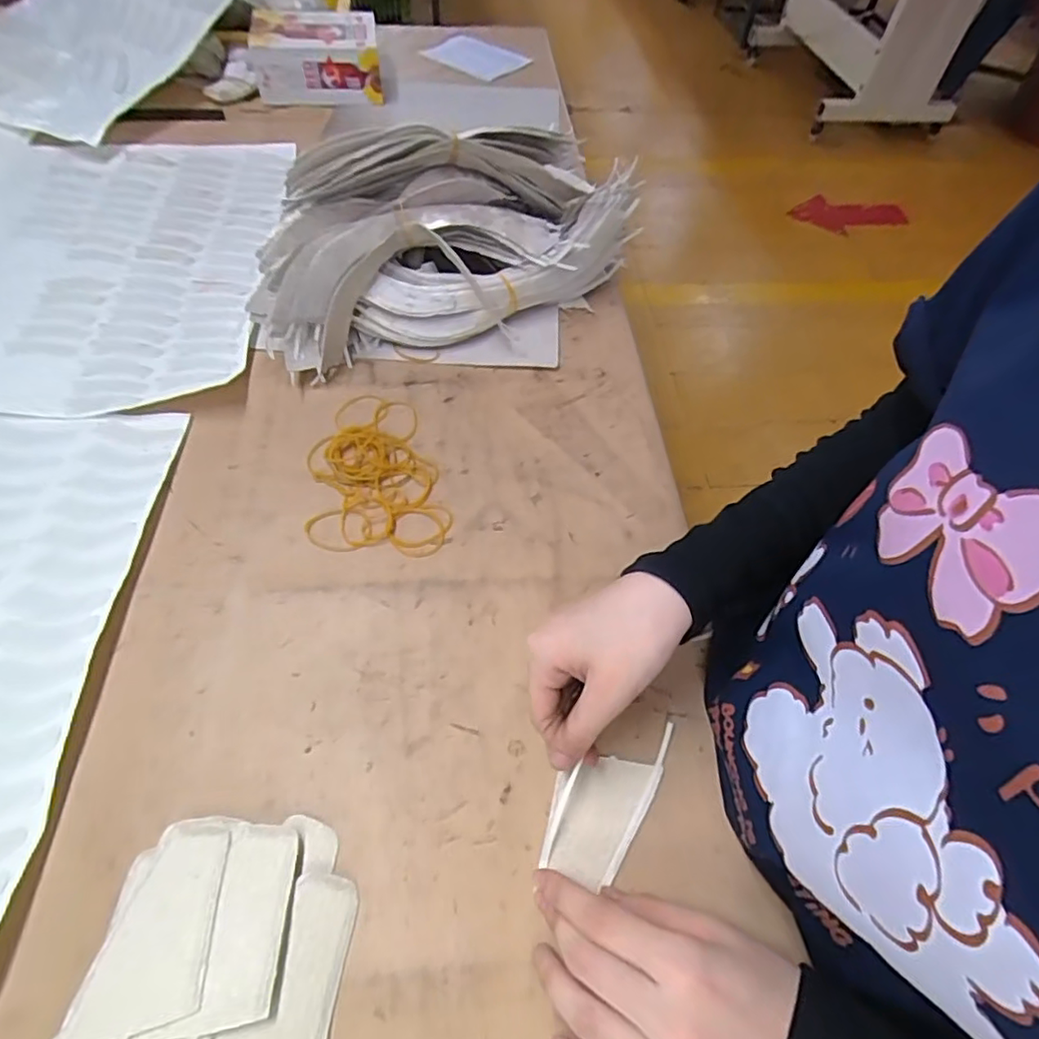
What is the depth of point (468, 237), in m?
0.488
